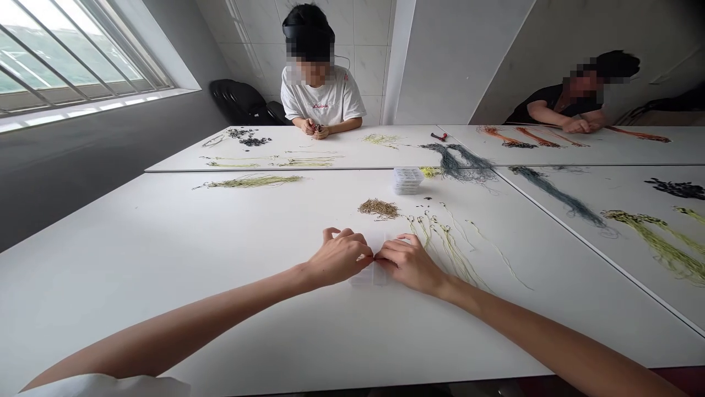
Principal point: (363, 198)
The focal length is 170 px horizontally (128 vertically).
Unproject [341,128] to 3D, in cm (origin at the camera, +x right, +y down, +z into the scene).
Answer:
(-11.4, -47.1, 88.6)

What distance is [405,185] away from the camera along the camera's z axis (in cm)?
47.1

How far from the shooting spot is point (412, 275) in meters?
0.26

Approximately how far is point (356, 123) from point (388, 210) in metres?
0.78

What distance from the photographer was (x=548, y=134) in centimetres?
92.5

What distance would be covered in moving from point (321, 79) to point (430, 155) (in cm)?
62.9

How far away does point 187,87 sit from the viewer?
104.7 cm

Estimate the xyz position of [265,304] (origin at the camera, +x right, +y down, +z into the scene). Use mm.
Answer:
(-124, 178, 219)

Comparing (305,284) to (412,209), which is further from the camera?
(412,209)

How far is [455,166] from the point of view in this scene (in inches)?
25.04

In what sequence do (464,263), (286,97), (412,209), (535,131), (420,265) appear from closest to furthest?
1. (420,265)
2. (464,263)
3. (412,209)
4. (286,97)
5. (535,131)

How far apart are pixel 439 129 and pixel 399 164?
545 millimetres

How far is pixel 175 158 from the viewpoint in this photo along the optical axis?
64.9cm

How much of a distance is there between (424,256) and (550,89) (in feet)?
5.44

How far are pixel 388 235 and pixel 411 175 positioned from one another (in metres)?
0.21

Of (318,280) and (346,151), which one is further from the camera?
(346,151)

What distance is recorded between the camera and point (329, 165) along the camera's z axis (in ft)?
2.05

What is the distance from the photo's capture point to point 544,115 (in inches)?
36.23

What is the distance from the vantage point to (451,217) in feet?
1.45

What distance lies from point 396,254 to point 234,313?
232 mm

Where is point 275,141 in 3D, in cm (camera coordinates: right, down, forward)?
(-40.4, -34.4, 79.8)

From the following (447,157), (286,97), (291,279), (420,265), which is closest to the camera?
(291,279)

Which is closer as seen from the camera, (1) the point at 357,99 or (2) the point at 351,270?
(2) the point at 351,270
